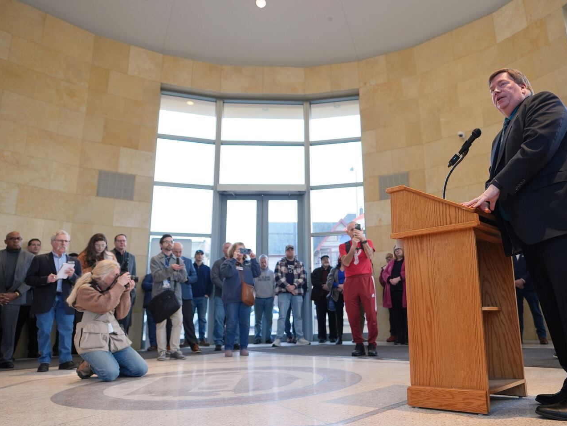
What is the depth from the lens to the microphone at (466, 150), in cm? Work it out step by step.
Opposite edges: (480, 128), (450, 167)
Physical size across the line of sight ≈ 26.1 cm
Size in pixels = √((480 − 450)² + (167 − 128)²) = 49 px
Focal length ≈ 420 px
Distance = focal length × physical size ÷ size in pixels = 420 × 26.1 ÷ 49 = 223.7 cm
